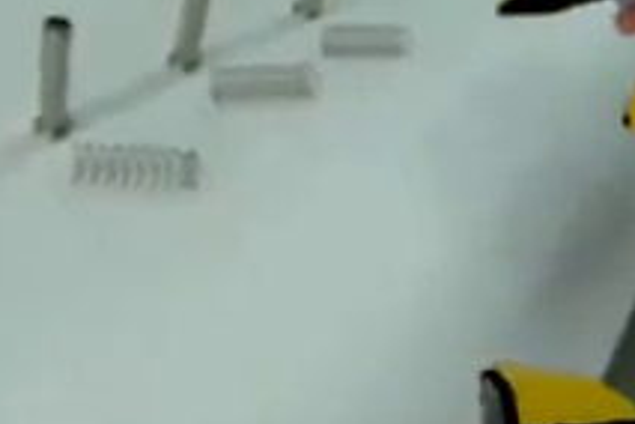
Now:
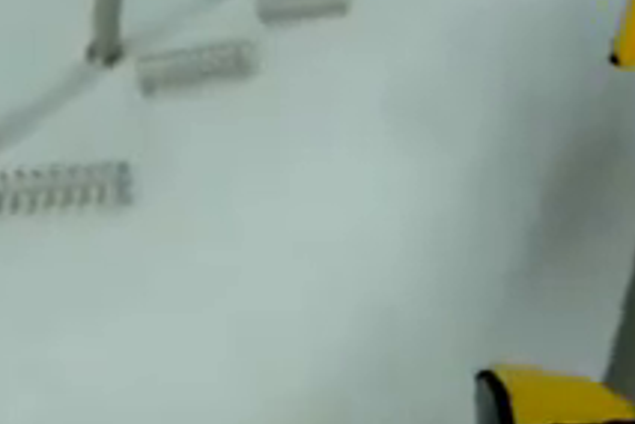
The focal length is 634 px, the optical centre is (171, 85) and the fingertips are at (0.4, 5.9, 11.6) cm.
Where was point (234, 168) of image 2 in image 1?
[287, 174]
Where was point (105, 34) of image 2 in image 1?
[187, 43]
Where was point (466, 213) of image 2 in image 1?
[485, 244]
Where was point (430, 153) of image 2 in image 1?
[464, 192]
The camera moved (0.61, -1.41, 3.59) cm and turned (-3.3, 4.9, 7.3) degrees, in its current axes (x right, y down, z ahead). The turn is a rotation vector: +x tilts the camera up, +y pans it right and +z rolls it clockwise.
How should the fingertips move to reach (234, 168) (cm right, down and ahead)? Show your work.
Same point in image 1: (287, 174)
Lens distortion: small
With the camera's turn undone = (287, 174) rotated by (3.3, -4.9, -7.3) degrees = (239, 124)
Disparity in y = 124 - 168 = -44 px
Pixels from centre = 124 - 85 = 39 px
Depth = (focal length · move down - pixels from centre · move ahead) / disparity = (634 · (-1.41) - 39 · 3.59) / (-44) = (-893.94 - 140.01) / (-44) = -1033.95 / (-44) = 23.5 cm
Right of the camera = (x - centre x) · depth / focal length = (234 - 171) · 23.5 / 634 = 2.3 cm
Down from the camera = (y - centre y) · depth / focal length = (168 - 85) · 23.5 / 634 = 3.1 cm
Offset = (right, down, depth) - fingertips = (2.3, 3.1, 23.5) - (0.4, 5.9, 11.6) = (1.9, -2.8, 11.9) cm
Between the fingers? no
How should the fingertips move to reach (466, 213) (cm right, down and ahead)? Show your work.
Same point in image 1: (485, 244)
Lens distortion: large, but it has little effect on this depth
With the camera's turn undone = (485, 244) rotated by (3.3, -4.9, -7.3) degrees = (432, 165)
Disparity in y = 165 - 213 = -48 px
Pixels from centre = 165 - 85 = 80 px
Depth = (focal length · move down - pixels from centre · move ahead) / disparity = (634 · (-1.41) - 80 · 3.59) / (-48) = (-893.94 - 287.2) / (-48) = -1181.14 / (-48) = 24.6 cm
Right of the camera ≈ 12.6 cm
Down from the camera ≈ 5.4 cm
Offset = (right, down, depth) - fingertips = (12.6, 5.4, 24.6) - (0.4, 5.9, 11.6) = (12.2, -0.5, 13.0) cm
Between the fingers? no
